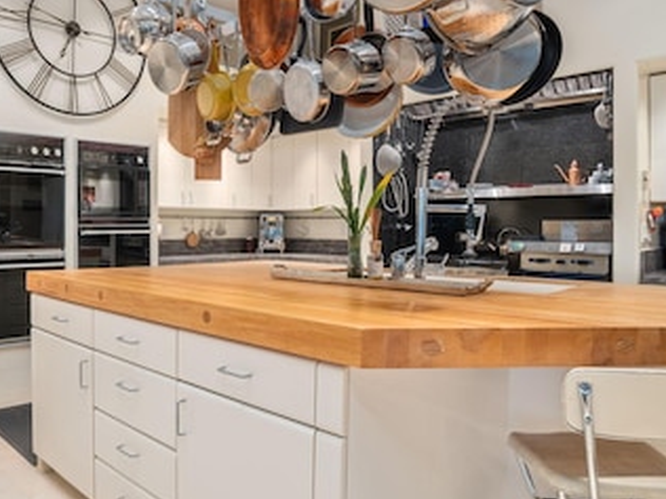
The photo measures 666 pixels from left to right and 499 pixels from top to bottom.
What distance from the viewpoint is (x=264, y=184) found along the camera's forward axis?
17.4 feet

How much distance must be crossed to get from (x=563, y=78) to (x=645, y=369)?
8.35 feet

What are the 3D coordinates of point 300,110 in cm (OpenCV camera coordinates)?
(-14, -54, 216)

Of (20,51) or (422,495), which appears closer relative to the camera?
(422,495)

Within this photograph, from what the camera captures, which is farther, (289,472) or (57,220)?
(57,220)

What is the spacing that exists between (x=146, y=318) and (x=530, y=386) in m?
1.22

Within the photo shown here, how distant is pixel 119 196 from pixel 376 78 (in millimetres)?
2518

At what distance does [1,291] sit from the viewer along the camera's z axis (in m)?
3.30

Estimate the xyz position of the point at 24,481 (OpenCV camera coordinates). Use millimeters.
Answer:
(-1391, 1038, 2378)

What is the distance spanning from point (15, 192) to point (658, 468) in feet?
11.2

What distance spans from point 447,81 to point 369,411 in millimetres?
1306

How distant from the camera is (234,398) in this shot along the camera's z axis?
150cm

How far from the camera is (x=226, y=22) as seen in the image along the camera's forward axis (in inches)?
94.4

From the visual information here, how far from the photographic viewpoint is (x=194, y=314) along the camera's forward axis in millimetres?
1559

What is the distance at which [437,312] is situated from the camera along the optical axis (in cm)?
143

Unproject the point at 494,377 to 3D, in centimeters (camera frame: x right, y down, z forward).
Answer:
(46, 38, 187)

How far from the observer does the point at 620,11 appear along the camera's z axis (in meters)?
3.25

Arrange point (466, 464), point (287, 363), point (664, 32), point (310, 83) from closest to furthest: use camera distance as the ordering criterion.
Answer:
point (287, 363) < point (466, 464) < point (310, 83) < point (664, 32)

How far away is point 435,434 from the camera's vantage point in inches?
63.0

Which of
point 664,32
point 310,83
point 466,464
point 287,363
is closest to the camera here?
point 287,363

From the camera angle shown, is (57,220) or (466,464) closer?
(466,464)

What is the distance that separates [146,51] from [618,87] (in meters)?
2.50

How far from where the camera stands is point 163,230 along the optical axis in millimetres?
4965
